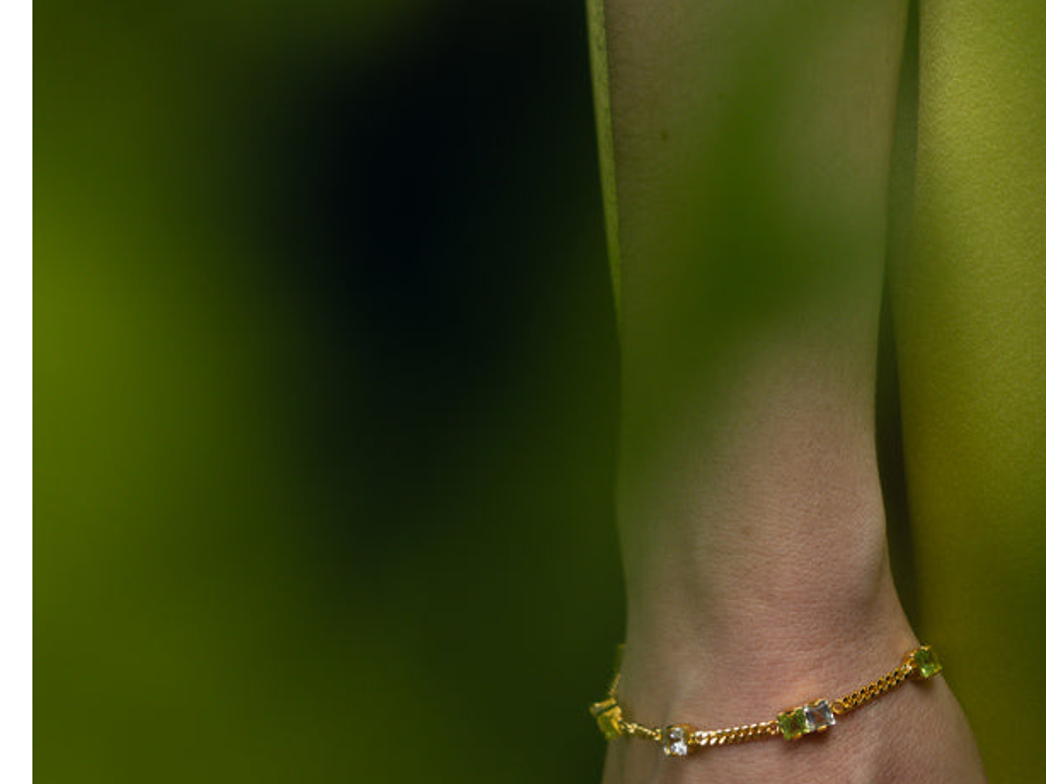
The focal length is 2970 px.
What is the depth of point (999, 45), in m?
0.575
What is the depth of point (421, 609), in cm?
60.8
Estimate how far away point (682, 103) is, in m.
0.567
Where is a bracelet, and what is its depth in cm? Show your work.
Location: (769, 726)
Endpoints: (602, 732), (937, 670)
Span in the image = sqrt((937 - 602)^2 + (732 - 670)^2) = 341 px
Physical span ≈ 6.6 cm
Distance from the camera = focal length * physical span / span in the image = 2970 * 6.6 / 341 = 57.5 cm
